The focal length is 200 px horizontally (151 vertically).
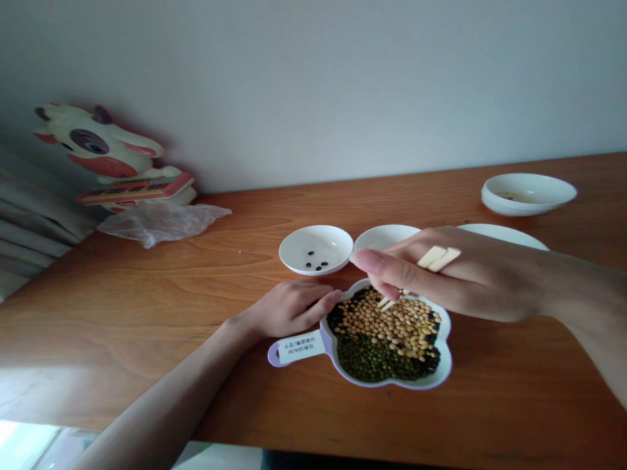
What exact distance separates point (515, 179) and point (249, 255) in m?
0.527

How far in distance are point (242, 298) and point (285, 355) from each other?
0.465ft

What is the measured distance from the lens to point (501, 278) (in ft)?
0.343

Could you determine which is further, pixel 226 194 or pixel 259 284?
pixel 226 194

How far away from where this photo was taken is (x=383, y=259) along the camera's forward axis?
121mm

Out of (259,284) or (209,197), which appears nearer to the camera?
(259,284)

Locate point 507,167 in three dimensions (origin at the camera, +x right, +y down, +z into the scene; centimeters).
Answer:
(50.8, -23.3, 51.3)

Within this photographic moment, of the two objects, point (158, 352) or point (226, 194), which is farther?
point (226, 194)

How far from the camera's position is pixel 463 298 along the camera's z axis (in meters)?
0.105

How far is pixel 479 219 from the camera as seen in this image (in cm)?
36.9

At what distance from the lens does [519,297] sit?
0.339 feet

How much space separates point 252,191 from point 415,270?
23.14 inches

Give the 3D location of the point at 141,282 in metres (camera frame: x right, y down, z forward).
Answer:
(-0.328, 0.121, 0.400)

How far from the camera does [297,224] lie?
1.461 ft

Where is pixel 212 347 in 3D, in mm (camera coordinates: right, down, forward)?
(-113, 168, 231)

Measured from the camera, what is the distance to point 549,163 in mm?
504

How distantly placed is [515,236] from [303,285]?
29.0 centimetres

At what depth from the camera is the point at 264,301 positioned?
26.6cm

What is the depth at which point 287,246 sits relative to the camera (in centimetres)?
31.9

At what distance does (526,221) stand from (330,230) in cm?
35.4

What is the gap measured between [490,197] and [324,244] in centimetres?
31.5
